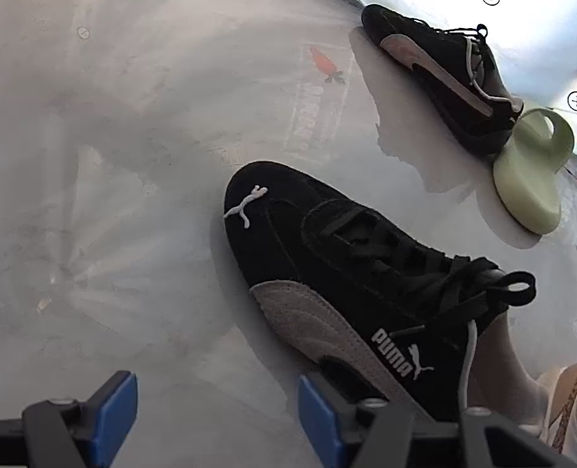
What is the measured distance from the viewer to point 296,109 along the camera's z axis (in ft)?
1.34

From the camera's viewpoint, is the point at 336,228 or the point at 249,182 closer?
the point at 336,228

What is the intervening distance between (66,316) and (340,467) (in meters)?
0.19

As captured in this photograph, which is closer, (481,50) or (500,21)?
(481,50)

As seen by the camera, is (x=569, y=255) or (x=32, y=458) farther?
(x=569, y=255)

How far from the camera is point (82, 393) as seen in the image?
21.0cm

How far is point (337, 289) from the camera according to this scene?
9.61 inches

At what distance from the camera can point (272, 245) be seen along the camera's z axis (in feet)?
0.87

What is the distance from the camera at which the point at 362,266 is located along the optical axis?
0.24 meters

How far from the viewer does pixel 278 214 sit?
26.8cm

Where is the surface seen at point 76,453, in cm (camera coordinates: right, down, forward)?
(-3.6, 3.8, 7.0)

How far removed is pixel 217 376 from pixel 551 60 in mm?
600

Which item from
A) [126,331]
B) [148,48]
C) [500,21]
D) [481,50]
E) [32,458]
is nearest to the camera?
[32,458]

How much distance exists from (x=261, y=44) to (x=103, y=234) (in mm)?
281

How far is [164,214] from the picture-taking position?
11.46 inches

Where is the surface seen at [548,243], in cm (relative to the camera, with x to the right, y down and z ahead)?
(29.3, 0.7, 47.9)

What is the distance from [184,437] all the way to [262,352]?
67mm

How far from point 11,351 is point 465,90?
470 mm

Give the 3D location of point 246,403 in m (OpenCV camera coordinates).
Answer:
(-0.021, 0.091, 0.244)

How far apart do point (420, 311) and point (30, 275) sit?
8.07 inches

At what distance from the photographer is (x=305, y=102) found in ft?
1.38

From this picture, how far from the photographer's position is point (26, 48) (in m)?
0.33

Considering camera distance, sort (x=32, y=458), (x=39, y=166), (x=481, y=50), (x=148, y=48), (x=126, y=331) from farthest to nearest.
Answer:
(x=481, y=50) > (x=148, y=48) > (x=39, y=166) > (x=126, y=331) > (x=32, y=458)
